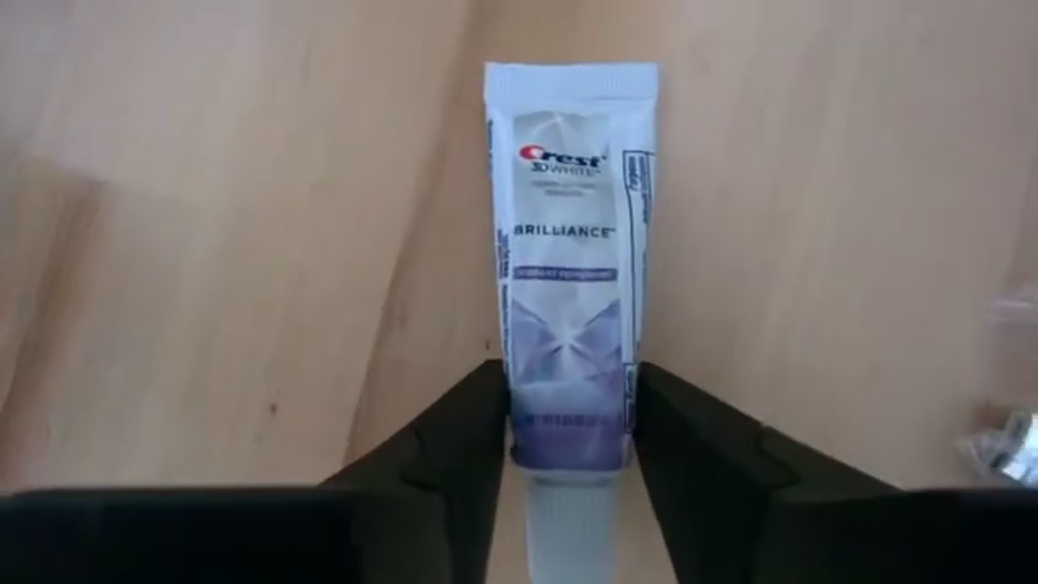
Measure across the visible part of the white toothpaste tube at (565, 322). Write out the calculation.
Physical size ~ 2.5 cm
Edge pixels: (500, 322), (641, 322)
Apparent size = 641 - 500 = 141 px
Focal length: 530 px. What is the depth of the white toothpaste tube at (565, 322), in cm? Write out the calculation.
Distance = focal length * physical size / apparent size = 530 * 2.5 / 141 = 9.4 cm
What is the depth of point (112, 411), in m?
0.115
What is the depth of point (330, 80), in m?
0.117
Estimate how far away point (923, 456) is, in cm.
10.6
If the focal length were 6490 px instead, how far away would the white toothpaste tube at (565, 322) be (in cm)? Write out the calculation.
Distance = focal length * physical size / apparent size = 6490 * 2.5 / 141 = 115.1 cm
